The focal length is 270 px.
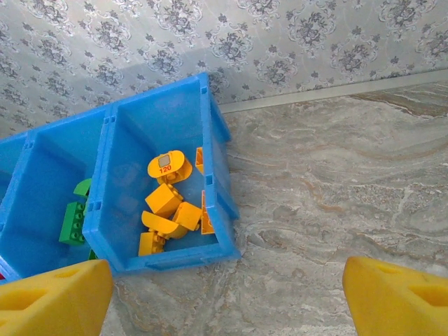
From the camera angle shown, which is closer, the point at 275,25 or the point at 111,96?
the point at 275,25

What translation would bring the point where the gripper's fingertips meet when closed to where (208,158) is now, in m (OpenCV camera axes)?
(-0.020, -0.046, 0.215)

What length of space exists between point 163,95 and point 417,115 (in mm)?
355

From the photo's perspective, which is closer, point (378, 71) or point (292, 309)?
point (292, 309)

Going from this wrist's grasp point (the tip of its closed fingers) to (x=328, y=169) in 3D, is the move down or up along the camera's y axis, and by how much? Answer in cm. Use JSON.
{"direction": "up", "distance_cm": 3.4}

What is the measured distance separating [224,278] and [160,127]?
0.254 m

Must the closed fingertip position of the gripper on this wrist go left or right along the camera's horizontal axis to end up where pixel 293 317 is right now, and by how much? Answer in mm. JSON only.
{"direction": "right", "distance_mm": 76}

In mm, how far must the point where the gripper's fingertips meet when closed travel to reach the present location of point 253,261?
269

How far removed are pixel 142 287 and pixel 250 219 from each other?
0.581 feet

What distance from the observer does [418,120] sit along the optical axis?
36.8 cm

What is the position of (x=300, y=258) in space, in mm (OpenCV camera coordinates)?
(91, 109, 332)

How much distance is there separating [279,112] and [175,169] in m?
0.193

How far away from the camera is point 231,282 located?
0.343 metres

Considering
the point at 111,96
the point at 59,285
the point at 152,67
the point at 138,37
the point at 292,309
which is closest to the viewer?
the point at 59,285

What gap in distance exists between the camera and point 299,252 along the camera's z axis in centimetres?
33.6

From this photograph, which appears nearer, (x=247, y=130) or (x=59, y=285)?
(x=59, y=285)

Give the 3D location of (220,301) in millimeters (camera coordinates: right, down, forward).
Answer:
(-5, 165, 336)

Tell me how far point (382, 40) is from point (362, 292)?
41.3cm

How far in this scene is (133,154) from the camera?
1.363 ft

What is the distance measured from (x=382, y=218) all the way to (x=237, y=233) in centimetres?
18.0

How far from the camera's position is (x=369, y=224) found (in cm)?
32.6

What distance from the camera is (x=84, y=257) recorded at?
1.400 feet

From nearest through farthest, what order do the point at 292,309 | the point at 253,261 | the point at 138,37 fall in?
the point at 292,309
the point at 253,261
the point at 138,37

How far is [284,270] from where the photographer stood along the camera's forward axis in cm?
33.1

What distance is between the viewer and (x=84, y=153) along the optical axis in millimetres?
493

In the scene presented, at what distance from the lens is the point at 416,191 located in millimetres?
326

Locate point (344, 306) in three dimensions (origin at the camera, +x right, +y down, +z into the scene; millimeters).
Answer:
(130, 150, 294)
